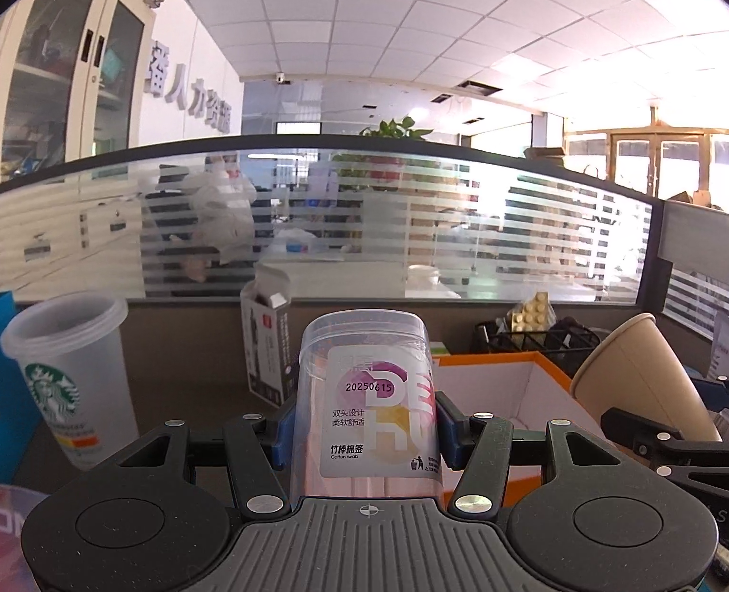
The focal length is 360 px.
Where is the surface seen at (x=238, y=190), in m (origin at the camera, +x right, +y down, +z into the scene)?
(-0.160, -0.135, 0.418)

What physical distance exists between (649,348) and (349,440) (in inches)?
6.46

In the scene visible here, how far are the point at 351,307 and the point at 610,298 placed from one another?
1.541 feet

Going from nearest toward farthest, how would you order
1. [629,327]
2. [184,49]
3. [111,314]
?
[629,327] → [111,314] → [184,49]

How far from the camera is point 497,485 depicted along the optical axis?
0.063 m

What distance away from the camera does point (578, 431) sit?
8.0cm

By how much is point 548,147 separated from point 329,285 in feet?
17.990

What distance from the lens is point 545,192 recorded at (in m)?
0.465

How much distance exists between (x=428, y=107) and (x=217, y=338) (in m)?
5.177

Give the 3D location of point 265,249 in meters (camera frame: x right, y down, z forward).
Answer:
(-0.127, -0.061, 0.447)

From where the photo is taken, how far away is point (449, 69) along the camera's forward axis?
3.613 metres

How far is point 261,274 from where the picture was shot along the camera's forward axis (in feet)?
1.430

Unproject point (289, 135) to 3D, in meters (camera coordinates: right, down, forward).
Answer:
(-0.093, -0.201, 0.405)

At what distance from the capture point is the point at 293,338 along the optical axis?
18.81 inches

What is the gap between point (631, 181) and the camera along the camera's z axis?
353.0 centimetres

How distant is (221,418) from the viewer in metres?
0.412

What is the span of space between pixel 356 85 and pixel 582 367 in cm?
517.6

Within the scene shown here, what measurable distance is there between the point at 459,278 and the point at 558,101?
16.768 feet

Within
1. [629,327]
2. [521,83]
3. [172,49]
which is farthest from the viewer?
[521,83]

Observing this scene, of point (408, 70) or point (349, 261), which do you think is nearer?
point (349, 261)

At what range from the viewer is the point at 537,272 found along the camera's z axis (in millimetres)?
503

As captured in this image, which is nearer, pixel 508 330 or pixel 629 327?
pixel 629 327
